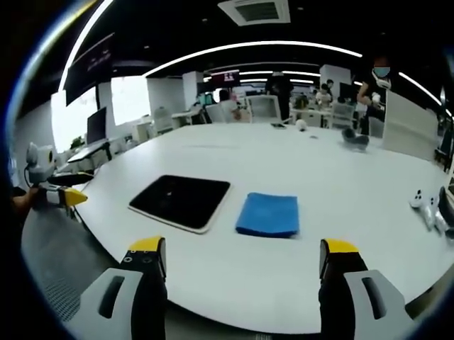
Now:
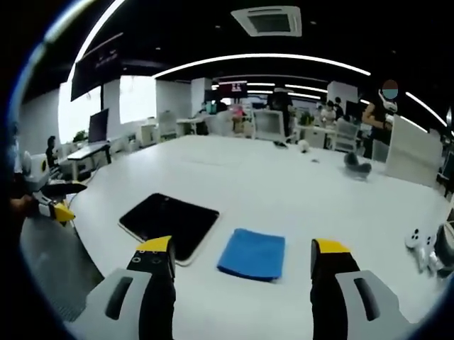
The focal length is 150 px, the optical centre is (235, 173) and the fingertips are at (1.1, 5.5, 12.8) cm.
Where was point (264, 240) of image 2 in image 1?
[278, 201]
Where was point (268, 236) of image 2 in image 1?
[281, 197]
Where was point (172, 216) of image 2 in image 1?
[183, 192]
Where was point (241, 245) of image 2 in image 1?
[257, 207]
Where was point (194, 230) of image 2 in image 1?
[208, 200]
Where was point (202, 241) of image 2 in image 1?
[216, 209]
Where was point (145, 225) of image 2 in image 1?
[157, 204]
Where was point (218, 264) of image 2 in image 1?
[236, 226]
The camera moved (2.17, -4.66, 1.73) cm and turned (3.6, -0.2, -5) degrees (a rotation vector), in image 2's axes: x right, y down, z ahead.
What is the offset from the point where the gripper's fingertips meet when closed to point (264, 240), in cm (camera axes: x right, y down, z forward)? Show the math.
Match in image 1: (278, 201)
Lens distortion: too large to triangulate
Depth by eye ≈ 24.9 cm
Right of the camera ≈ 5.3 cm
Down from the camera ≈ 12.2 cm
Offset = (right, down, depth) - fingertips = (5.3, 12.2, 24.9) - (1.1, 5.5, 12.8) = (4.2, 6.7, 12.1) cm
Between the fingers? no
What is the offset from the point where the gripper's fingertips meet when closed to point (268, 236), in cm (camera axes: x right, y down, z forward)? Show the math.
Match in image 1: (281, 197)
Lens distortion: too large to triangulate
Depth by eye ≈ 25.6 cm
Right of the camera ≈ 6.1 cm
Down from the camera ≈ 11.8 cm
Offset = (right, down, depth) - fingertips = (6.1, 11.8, 25.6) - (1.1, 5.5, 12.8) = (5.0, 6.3, 12.8) cm
Between the fingers? no
